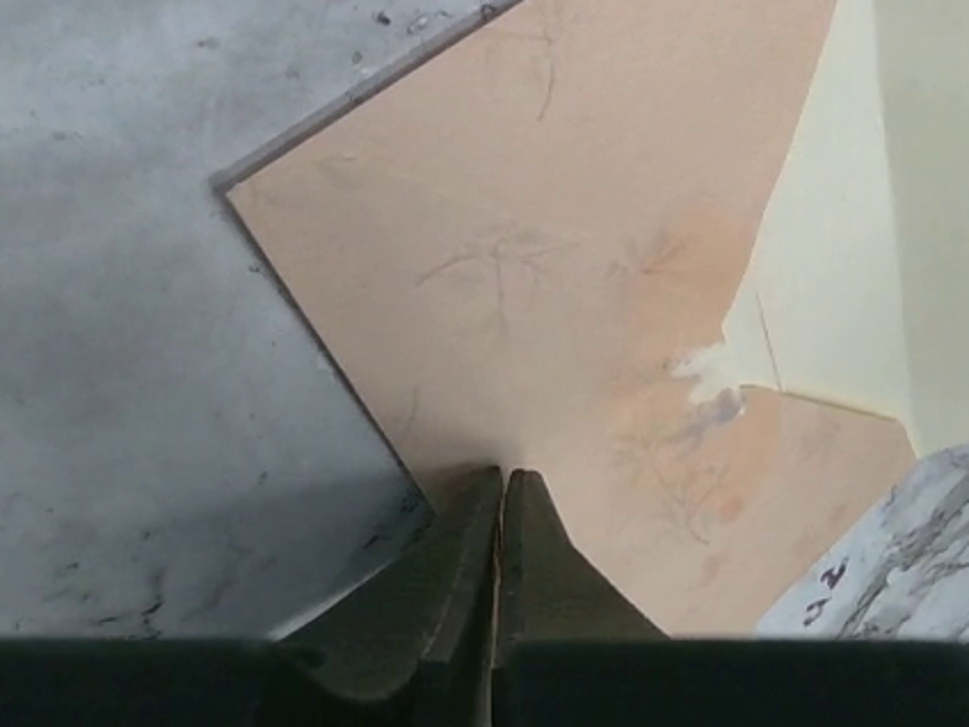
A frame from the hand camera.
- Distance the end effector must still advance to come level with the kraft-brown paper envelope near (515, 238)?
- Approx. 2.0 centimeters.
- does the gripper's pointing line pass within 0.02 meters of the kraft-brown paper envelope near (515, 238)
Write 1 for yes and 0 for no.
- 0
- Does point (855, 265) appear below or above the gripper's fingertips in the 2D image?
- Above.
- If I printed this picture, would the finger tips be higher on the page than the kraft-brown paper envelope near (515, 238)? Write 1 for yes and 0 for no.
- 0.
